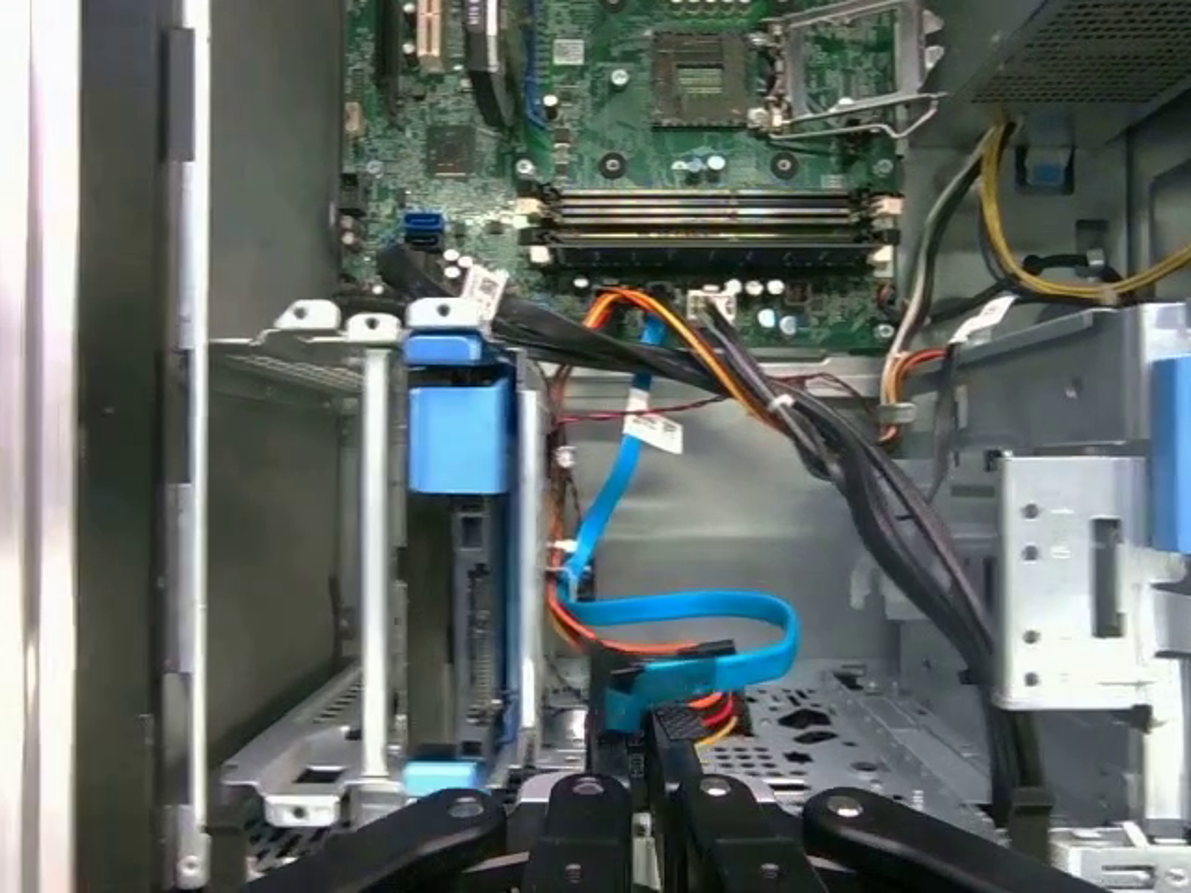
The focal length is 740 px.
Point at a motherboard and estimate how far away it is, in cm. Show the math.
Position in the image: (577, 147)
Endpoints: (343, 176), (899, 176)
Size in the image = 899 - 343 = 556 px
Real size ≈ 24.3 cm
Distance from the camera = focal length * real size / size in the image = 740 * 24.3 / 556 = 32.3 cm
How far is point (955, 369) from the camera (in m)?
0.262
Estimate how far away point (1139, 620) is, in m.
0.176
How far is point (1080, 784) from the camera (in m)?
0.197
